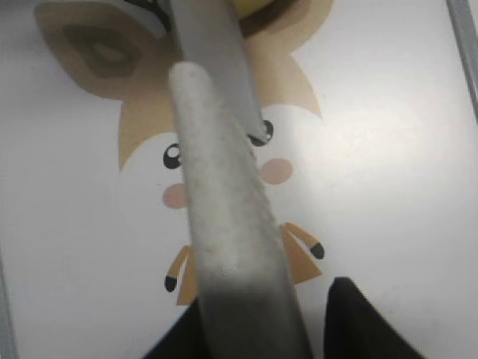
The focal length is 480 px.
Reaching the board at 408,149 means the fingers travel two inches right, one inch up and four inches forward.
